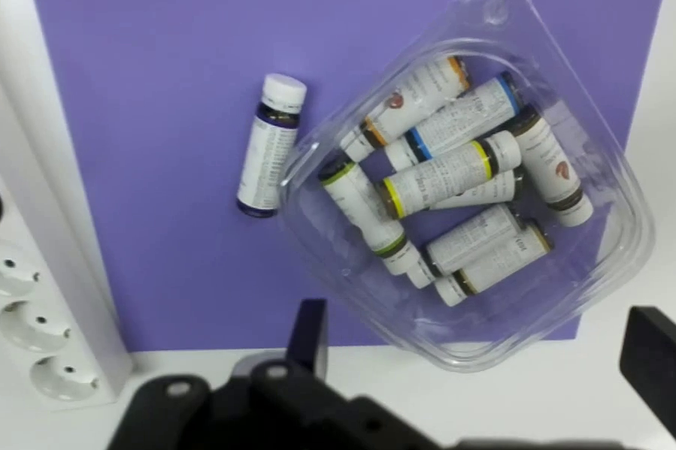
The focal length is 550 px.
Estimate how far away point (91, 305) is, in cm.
35.0
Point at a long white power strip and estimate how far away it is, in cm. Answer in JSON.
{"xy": [20, 228], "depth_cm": 29.7}
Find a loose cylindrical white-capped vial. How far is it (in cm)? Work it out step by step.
Position in the image: (268, 155)
Edges: (251, 214), (289, 77)
Apparent size = √((289 - 251)² + (214 - 77)²) = 142 px
Physical size ≈ 7.9 cm
Distance from the camera = focal length · physical size / apparent size = 550 · 7.9 / 142 = 30.6 cm
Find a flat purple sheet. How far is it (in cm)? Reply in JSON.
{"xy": [162, 234], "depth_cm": 34.6}
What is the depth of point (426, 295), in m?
0.387
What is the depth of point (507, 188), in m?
0.312
